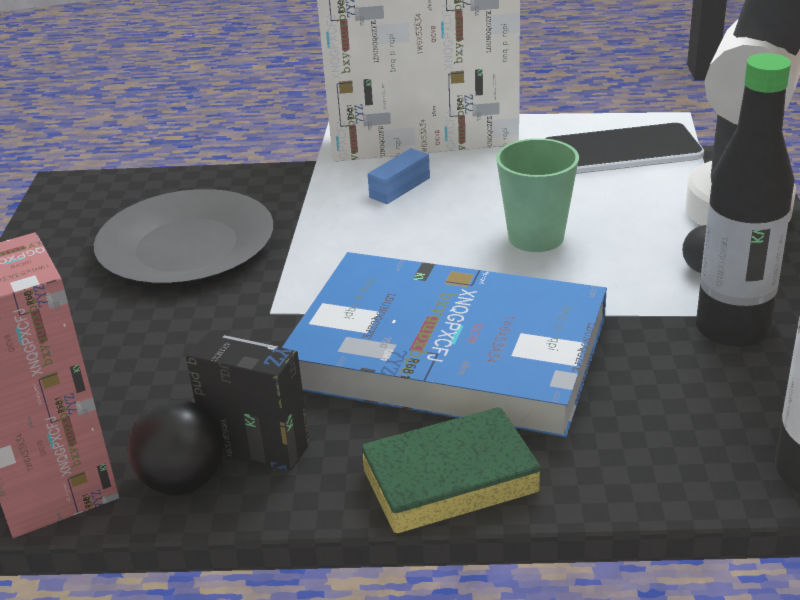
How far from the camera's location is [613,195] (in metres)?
1.139

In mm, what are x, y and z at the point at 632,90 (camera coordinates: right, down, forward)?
(633, -571, 3150)

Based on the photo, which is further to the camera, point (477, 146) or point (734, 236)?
point (477, 146)

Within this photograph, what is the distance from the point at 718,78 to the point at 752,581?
98.2 cm

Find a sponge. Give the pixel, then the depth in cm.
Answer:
[450, 469], 79.3 cm

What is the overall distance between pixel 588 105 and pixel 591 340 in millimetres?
2260

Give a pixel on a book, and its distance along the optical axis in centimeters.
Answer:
(451, 340), 90.4 centimeters

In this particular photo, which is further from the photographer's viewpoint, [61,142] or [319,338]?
[61,142]

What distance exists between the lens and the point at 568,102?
311.0cm

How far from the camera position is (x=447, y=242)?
42.65 inches

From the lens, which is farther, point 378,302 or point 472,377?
point 378,302

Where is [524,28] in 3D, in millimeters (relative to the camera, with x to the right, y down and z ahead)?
(383, -836, 3559)

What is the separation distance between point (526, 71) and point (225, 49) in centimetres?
93.9

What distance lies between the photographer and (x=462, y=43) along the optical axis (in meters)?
1.168

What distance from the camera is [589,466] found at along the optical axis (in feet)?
2.707

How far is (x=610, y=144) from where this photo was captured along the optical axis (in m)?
1.211

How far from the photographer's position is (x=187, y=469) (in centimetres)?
78.8

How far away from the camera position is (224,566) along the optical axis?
31.32 inches

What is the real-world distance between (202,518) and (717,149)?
0.574 m
